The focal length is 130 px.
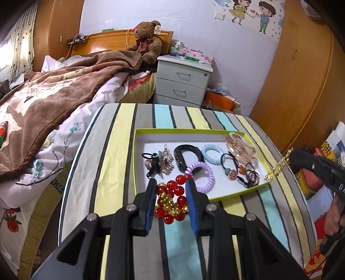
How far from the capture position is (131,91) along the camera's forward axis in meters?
0.746

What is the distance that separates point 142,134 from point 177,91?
2.647 ft

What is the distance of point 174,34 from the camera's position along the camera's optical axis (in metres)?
0.973

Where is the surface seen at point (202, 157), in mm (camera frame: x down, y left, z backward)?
(17, -60, -249)

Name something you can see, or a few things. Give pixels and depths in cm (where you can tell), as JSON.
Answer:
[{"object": "striped cloth", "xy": [121, 172], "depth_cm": 21.4}, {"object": "purple coil hair tie", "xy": [203, 174]}, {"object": "sparkly clip", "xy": [167, 161], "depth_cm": 23.8}, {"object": "black band", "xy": [188, 154]}, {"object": "green-rimmed box", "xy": [138, 131], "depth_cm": 25.4}, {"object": "red bead bracelet", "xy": [172, 199]}]

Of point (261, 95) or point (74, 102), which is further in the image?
point (261, 95)

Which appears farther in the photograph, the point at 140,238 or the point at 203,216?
the point at 140,238

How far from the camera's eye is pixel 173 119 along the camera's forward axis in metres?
0.356

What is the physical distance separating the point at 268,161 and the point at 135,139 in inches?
14.22

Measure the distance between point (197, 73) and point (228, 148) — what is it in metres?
0.739

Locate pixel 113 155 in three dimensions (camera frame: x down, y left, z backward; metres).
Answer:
(0.013, 0.109, -0.236)

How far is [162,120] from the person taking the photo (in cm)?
34.3

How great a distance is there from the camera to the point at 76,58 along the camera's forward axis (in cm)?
100.2

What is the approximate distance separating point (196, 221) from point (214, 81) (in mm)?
1439

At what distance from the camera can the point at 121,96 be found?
2.175 ft

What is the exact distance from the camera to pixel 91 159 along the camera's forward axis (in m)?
0.218

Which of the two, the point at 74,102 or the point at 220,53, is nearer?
the point at 74,102

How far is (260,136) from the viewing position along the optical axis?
39.9 cm
